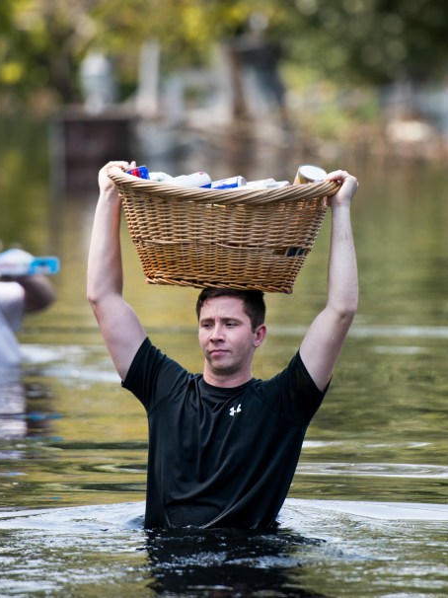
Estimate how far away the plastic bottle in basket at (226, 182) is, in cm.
1360.9
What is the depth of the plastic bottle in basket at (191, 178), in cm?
1378.1
